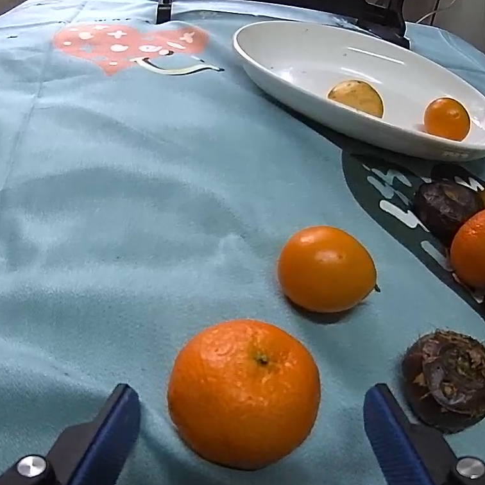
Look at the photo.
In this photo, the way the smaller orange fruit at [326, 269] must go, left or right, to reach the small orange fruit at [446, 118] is right.
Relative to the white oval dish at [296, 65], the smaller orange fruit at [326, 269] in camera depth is closer.
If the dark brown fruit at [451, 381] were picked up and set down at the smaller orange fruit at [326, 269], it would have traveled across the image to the left.
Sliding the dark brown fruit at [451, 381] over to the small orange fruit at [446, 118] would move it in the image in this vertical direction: up.
